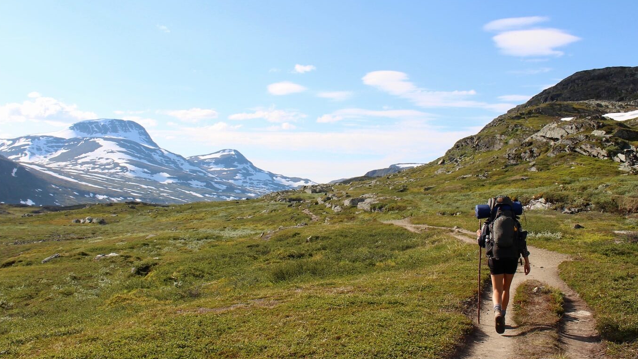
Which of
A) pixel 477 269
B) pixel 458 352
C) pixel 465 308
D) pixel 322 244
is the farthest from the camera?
pixel 322 244

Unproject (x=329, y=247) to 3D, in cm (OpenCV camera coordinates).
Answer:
(112, 702, 4291)

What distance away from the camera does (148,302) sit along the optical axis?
91.7 ft

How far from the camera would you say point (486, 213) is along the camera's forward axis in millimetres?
15102

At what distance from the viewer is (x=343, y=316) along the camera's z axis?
56.9 ft

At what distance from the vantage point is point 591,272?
21.5 metres

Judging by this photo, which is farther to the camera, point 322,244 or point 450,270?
point 322,244

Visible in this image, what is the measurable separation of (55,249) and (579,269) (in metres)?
73.2

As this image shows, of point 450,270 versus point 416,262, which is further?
point 416,262

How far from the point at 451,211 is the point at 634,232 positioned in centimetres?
3197

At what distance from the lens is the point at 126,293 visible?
32320 millimetres

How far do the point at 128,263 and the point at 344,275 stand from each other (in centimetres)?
2925

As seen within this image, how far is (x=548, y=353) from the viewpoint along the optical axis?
41.8ft

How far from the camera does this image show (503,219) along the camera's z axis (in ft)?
48.0

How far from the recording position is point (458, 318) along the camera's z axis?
1566 cm

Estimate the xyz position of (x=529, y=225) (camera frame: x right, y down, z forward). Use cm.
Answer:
(2243, 488, 4410)

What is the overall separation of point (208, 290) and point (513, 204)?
22764mm

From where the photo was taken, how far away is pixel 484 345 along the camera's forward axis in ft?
45.5

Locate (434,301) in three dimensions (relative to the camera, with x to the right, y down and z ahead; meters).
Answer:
(5.09, 5.34, 18.34)

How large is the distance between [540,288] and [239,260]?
94.6 feet

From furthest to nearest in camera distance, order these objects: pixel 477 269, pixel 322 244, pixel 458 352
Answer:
pixel 322 244 > pixel 477 269 > pixel 458 352

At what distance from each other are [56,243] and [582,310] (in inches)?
3425

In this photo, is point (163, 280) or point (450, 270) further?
point (163, 280)
